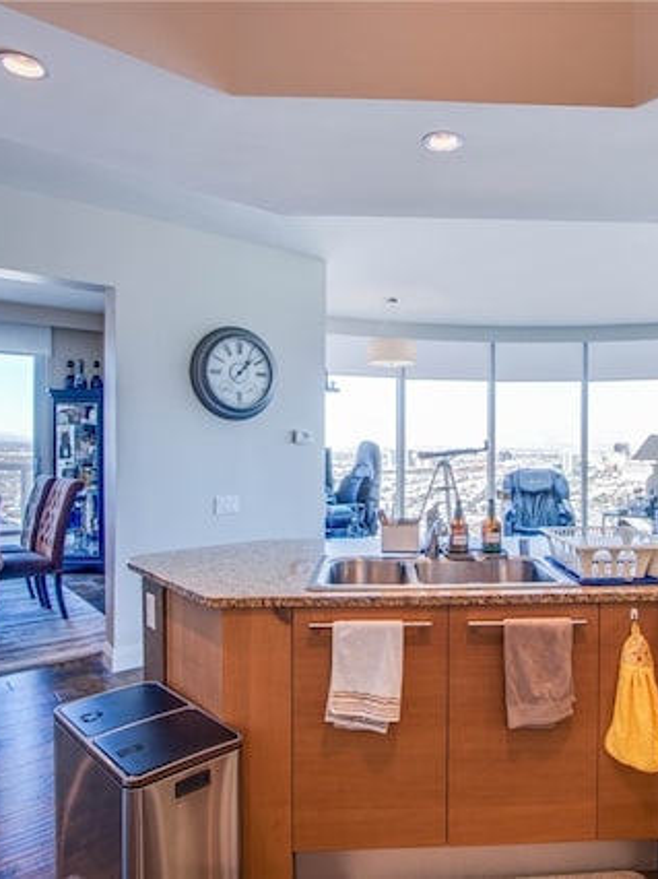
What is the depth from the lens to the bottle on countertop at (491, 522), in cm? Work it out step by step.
Opposite edges: (490, 497), (492, 554)
True size across the line of sight ≈ 22.1 cm
Size in the image = √((492 - 490)² + (554 - 497)²) = 57 px
Focal length ≈ 620 px
Distance from the camera = focal length × true size / size in the image = 620 × 22.1 / 57 = 240.4 cm
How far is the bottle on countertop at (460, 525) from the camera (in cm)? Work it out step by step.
Opposite edges: (458, 502), (458, 556)
True size across the line of sight ≈ 20.8 cm
Size in the image = 556 - 502 = 54 px
Distance from the camera = focal length × true size / size in the image = 620 × 20.8 / 54 = 238.8 cm
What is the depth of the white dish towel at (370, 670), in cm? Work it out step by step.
Opposite edges: (370, 620), (362, 730)
True size across the line of sight ≈ 32.0 cm
Size in the image = √((370 - 362)² + (730 - 620)²) = 110 px
Distance from the camera = focal length × true size / size in the image = 620 × 32.0 / 110 = 180.4 cm
